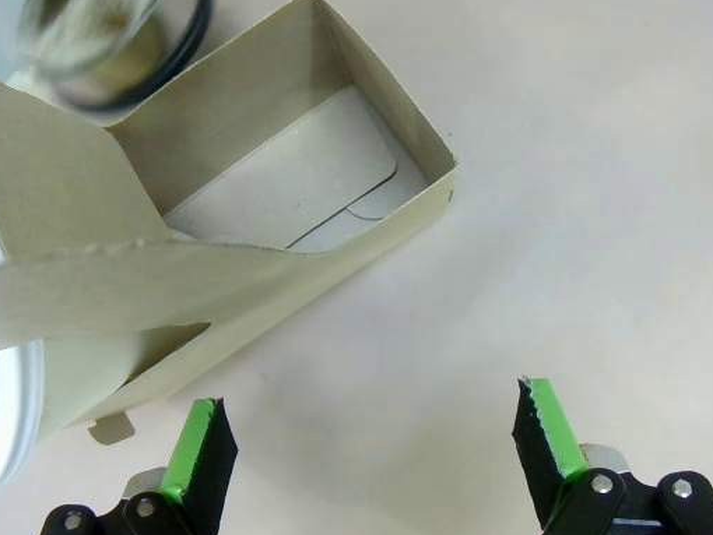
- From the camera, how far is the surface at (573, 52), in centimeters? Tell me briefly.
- Along the camera's viewing axis, the surface at (573, 52) is 23.8 cm out.
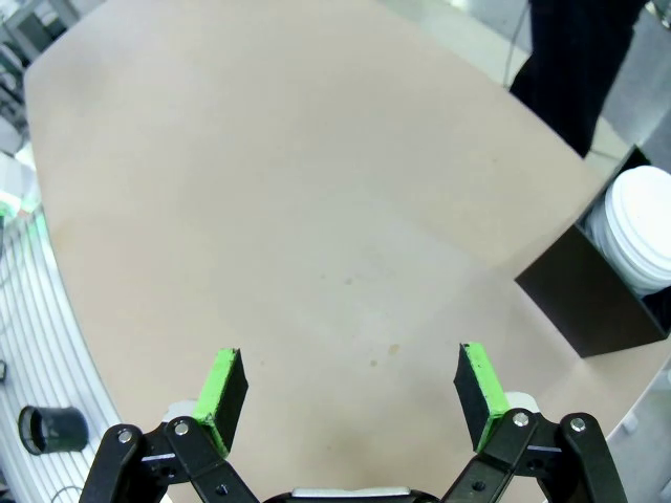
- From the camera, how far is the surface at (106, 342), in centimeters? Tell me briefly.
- Along the camera's viewing axis, the surface at (106, 342) is 38.5 cm out.
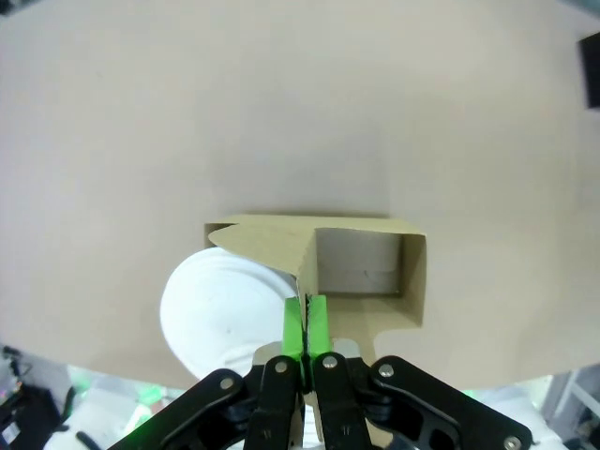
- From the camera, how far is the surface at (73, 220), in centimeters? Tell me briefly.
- Along the camera's viewing axis, the surface at (73, 220) is 40.2 cm out.
